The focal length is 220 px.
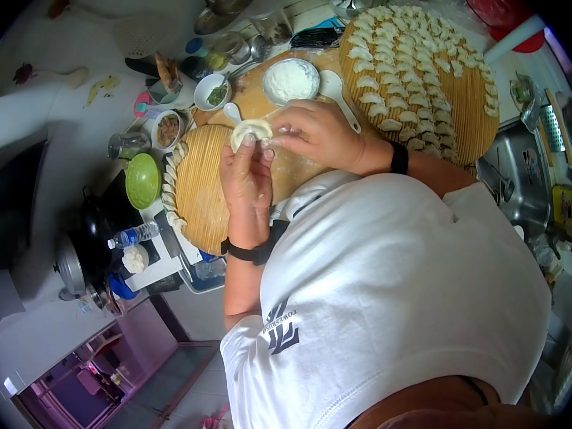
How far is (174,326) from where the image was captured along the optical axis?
1843 millimetres

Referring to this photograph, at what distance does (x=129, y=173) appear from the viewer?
67.4 cm

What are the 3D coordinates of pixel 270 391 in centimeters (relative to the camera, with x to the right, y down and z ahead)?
(-1.3, 16.5, 15.7)

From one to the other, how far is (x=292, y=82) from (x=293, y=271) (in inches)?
18.83

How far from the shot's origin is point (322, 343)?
0.163 m

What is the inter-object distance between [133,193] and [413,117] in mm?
930

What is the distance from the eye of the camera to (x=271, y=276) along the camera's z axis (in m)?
0.269

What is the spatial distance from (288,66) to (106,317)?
174.6 cm

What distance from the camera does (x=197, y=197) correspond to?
0.645 m

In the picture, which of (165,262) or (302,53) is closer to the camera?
(302,53)

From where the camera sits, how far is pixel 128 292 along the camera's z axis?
0.914 metres

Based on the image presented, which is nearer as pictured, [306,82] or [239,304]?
[239,304]

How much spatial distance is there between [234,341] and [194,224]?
19.12 inches

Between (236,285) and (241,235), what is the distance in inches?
3.66

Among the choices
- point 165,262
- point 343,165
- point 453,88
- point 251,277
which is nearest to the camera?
point 343,165

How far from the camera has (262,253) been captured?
343mm

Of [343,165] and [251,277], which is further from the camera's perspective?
[251,277]

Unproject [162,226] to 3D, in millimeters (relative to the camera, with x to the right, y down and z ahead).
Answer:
(-482, 40, 767)

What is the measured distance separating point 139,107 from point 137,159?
0.207 meters

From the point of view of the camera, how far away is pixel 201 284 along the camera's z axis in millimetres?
869

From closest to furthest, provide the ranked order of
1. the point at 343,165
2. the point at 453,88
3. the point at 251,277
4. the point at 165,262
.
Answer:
1. the point at 343,165
2. the point at 251,277
3. the point at 453,88
4. the point at 165,262

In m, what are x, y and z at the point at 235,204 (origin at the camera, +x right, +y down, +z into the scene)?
(-0.072, -0.014, 0.310)

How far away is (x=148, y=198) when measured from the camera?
2.284ft
